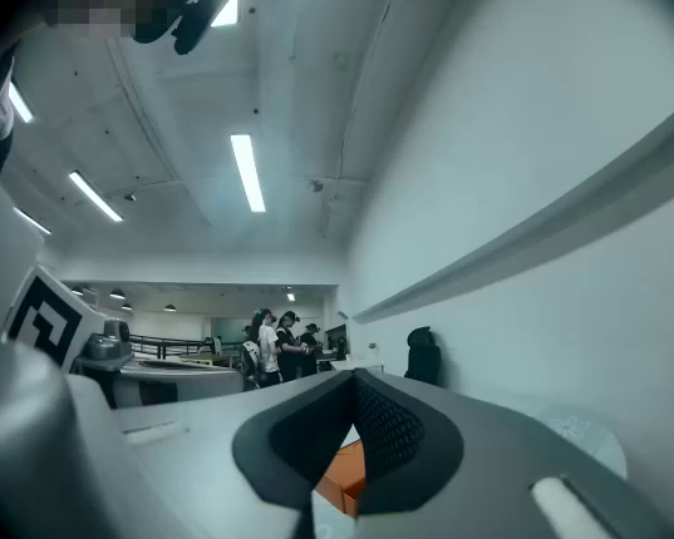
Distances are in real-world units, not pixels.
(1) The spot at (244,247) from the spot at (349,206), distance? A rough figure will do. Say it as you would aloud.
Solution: two hundred eighteen centimetres
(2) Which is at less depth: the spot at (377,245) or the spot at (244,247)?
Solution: the spot at (377,245)
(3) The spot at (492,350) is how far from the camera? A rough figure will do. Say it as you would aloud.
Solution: seventy-six centimetres
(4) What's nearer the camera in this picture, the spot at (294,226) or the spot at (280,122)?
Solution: the spot at (280,122)
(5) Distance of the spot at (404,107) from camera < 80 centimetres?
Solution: no
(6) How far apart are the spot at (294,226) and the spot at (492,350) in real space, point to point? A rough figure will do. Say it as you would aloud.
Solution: three hundred fifty-two centimetres
